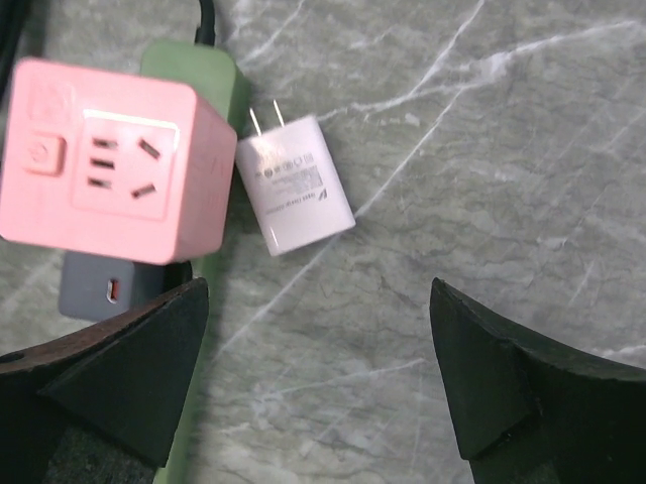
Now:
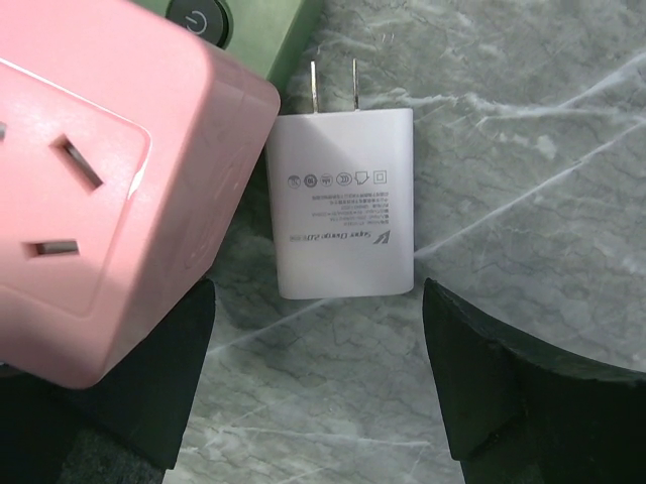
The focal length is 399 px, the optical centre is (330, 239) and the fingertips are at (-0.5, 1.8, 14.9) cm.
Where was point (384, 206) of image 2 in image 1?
[317, 174]
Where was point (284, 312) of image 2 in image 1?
[282, 283]
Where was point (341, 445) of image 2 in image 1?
[358, 382]
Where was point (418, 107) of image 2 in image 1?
[324, 120]
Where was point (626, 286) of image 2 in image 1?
[505, 191]
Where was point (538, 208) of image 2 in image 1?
[424, 158]
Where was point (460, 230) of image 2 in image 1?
[380, 188]
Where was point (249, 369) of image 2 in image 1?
[270, 338]
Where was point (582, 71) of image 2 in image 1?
[413, 71]
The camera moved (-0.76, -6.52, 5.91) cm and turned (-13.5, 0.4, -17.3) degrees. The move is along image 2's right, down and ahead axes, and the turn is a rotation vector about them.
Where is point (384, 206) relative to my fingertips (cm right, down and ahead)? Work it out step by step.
Match in image 1: (317, 174)
Lens distortion: small
Without the rotation = (317, 174) rotated by (13.5, -0.4, 17.3) degrees = (349, 72)
Parallax in y = 72 - 206 = -134 px
Pixels from centre = 72 - 239 = -167 px
Depth = (focal length · move down - pixels from centre · move ahead) / parallax = (399 · (-6.52) - (-167) · 5.91) / (-134) = (-2601.48 - (-986.97)) / (-134) = -1614.51 / (-134) = 12.0 cm
Right of the camera = (x - centre x) · depth / focal length = (384 - 330) · 12.0 / 399 = 1.6 cm
Down from the camera = (y - centre y) · depth / focal length = (206 - 239) · 12.0 / 399 = -1.0 cm
From the fingertips = (right, down, depth) - fingertips = (1.6, -1.0, 12.0) - (-0.5, 1.8, 14.9) = (2.1, -2.8, -2.9) cm
Between the fingers? no
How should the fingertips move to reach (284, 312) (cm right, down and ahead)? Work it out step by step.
Match in image 1: (282, 283)
Lens distortion: small
Without the rotation = (282, 283) rotated by (13.5, -0.4, 17.3) degrees = (282, 173)
Parallax in y = 173 - 312 = -139 px
Pixels from centre = 173 - 239 = -66 px
Depth = (focal length · move down - pixels from centre · move ahead) / parallax = (399 · (-6.52) - (-66) · 5.91) / (-139) = (-2601.48 - (-390.06)) / (-139) = -2211.42 / (-139) = 15.9 cm
Right of the camera = (x - centre x) · depth / focal length = (284 - 330) · 15.9 / 399 = -1.8 cm
Down from the camera = (y - centre y) · depth / focal length = (312 - 239) · 15.9 / 399 = 2.9 cm
From the fingertips = (right, down, depth) - fingertips = (-1.8, 2.9, 15.9) - (-0.5, 1.8, 14.9) = (-1.3, 1.1, 1.0) cm
Between the fingers? maybe
